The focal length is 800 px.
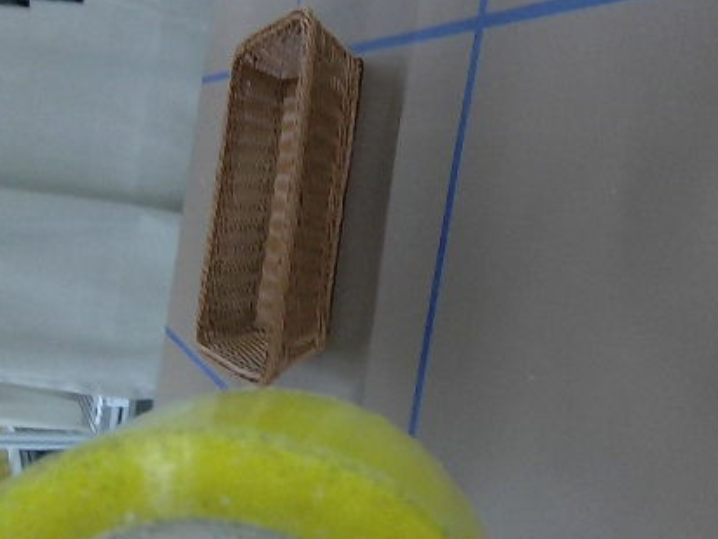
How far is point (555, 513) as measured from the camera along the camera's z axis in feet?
1.494

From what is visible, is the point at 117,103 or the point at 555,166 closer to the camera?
the point at 555,166

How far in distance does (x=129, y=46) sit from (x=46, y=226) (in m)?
0.421

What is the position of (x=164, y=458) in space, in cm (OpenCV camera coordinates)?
(-2.6, 2.6, 11.1)

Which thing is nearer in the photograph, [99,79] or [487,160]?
[487,160]

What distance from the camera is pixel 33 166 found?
5.575ft

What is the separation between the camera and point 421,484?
11.6cm

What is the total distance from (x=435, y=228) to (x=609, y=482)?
0.807ft

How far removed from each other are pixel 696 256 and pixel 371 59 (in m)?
0.428

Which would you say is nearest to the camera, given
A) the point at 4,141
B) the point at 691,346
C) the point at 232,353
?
the point at 691,346

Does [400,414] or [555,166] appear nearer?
[555,166]

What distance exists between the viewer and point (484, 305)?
539 millimetres

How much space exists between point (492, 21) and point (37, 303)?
4.545 feet

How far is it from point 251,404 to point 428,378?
479 mm

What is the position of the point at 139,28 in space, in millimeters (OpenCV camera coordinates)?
(-468, -516, 1741)

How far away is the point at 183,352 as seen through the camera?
1210mm

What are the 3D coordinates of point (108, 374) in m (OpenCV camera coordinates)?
(-0.537, 0.226, 1.768)

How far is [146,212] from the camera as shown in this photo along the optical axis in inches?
68.84

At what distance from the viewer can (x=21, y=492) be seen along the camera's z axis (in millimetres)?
115

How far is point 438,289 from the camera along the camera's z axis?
59.1cm

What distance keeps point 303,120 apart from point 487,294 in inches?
10.18

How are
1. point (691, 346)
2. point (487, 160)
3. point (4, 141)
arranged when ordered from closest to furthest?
point (691, 346) < point (487, 160) < point (4, 141)

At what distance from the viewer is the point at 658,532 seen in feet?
1.272
